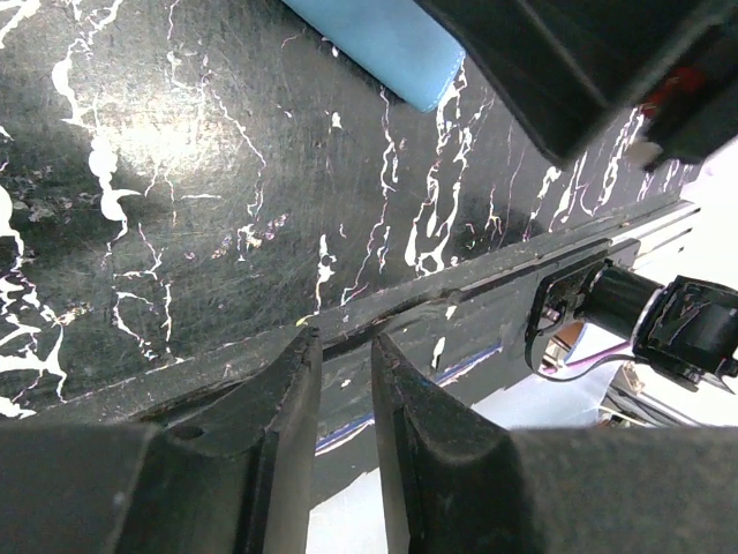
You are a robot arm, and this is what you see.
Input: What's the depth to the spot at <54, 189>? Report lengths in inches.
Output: 6.0in
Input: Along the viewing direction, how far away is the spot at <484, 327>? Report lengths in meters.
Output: 0.408m
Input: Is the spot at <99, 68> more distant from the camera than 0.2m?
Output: No
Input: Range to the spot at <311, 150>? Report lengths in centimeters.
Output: 21.5cm
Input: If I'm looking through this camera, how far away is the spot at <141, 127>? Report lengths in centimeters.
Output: 16.3cm
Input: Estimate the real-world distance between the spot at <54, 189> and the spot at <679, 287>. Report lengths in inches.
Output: 18.8in
